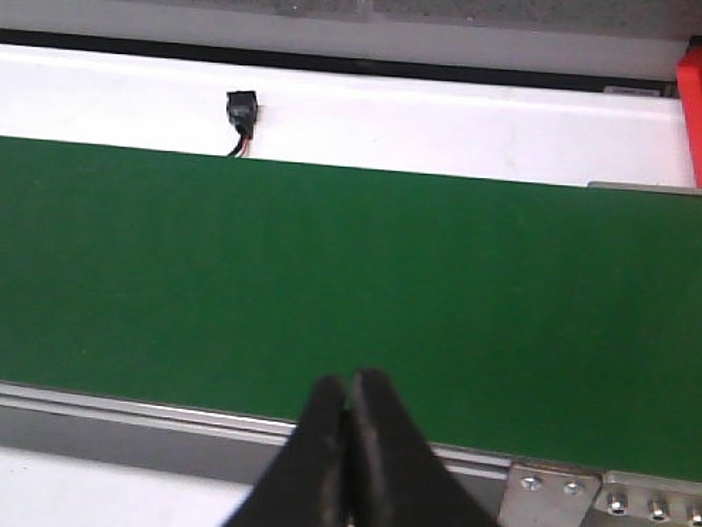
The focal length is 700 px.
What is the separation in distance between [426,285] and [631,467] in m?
0.111

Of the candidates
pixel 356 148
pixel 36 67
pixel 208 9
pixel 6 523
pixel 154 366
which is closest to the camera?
pixel 154 366

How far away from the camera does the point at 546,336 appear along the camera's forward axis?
0.302 m

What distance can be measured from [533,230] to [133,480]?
228 millimetres

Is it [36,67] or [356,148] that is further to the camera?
[36,67]

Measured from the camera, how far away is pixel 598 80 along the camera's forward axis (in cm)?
51.0

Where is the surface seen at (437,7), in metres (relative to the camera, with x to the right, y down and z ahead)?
(0.059, -0.174, 0.472)

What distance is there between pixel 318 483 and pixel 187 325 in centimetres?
24.4

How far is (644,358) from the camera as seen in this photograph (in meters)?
0.293

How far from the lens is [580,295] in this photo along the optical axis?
0.314 meters

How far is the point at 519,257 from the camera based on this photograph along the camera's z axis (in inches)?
12.96

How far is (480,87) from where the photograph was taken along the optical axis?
1.700 feet

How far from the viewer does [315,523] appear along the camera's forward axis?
0.240 ft

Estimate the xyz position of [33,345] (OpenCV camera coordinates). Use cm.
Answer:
(-14.0, 3.6, 31.2)

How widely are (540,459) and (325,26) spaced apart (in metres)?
0.360

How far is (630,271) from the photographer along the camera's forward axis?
1.054 feet

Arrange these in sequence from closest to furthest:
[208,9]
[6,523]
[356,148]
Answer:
[6,523] → [356,148] → [208,9]

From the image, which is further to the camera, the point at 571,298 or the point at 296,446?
the point at 571,298

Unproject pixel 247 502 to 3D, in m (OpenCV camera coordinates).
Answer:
(-0.011, 0.025, 0.076)

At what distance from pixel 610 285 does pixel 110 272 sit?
23.2 cm

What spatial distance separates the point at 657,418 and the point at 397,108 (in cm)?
30.0

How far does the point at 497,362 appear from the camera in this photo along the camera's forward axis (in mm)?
296

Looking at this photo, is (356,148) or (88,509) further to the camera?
(356,148)
